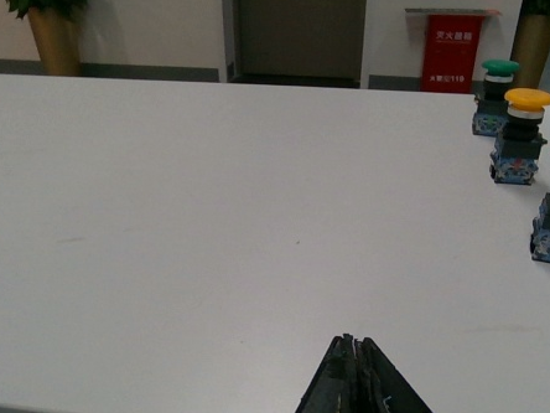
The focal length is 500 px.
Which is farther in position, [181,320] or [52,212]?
[52,212]

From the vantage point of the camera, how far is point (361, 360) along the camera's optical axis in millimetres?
89

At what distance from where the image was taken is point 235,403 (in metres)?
0.22

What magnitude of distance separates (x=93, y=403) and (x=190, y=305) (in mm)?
77

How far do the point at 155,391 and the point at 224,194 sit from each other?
0.21m

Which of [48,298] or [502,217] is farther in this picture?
[502,217]

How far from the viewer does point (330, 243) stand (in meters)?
0.34

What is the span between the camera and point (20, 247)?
34.5 cm

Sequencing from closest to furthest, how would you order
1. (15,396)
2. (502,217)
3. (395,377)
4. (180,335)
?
(395,377) → (15,396) → (180,335) → (502,217)

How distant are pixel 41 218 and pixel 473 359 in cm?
31.8

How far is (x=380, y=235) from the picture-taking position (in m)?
0.35

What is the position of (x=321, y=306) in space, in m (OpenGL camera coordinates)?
(0.027, -0.057, -0.278)

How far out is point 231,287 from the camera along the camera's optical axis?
0.30m

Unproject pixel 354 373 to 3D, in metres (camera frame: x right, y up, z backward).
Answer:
(0.014, -0.030, -0.085)

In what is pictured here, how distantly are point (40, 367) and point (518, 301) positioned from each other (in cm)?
25.9

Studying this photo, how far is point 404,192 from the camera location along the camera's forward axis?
0.41 metres

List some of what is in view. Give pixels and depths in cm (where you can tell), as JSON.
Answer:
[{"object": "yellow button", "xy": [520, 134], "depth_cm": 39.6}, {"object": "green button", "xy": [496, 93]}, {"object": "counter", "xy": [191, 211], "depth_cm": 38.8}]

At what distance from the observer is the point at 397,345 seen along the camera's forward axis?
0.25m
